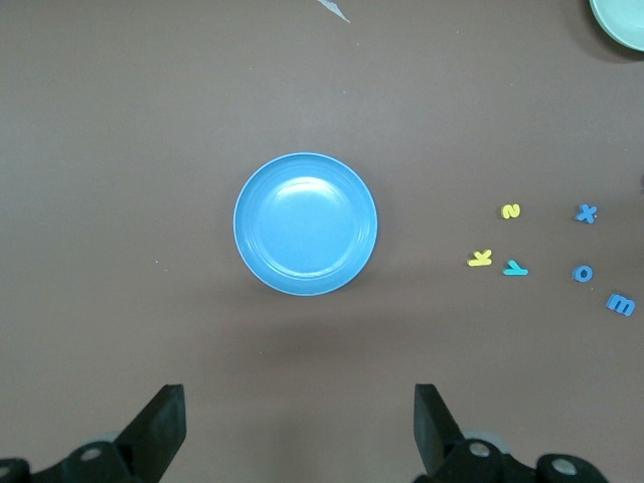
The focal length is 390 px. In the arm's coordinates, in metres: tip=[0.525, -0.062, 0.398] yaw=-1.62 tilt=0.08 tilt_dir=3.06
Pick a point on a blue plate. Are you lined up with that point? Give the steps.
Blue plate: pixel (305, 225)
Spot straight below the gripper: (318, 242)
Offset right in the image ≈ -0.018 m
Offset up in the image ≈ 0.024 m
Image right, in the arm's axes = (cos(yaw), sin(yaw)) = (cos(-1.62), sin(-1.62)) = (-0.049, -0.999)
Image up, in the arm's axes = (-sin(yaw), cos(yaw)) = (0.999, -0.049)
Move = offset right × image right + offset up × image up = -0.018 × (-0.049, -0.999) + 0.024 × (0.999, -0.049) = (0.025, 0.017) m
New position = tip + move = (0.525, -0.062) + (0.025, 0.017) = (0.550, -0.045) m
Distance to move = √(0.025² + 0.017²) = 0.030 m
Lined up (within 0.02 m)? 0.030 ≥ 0.02, so no
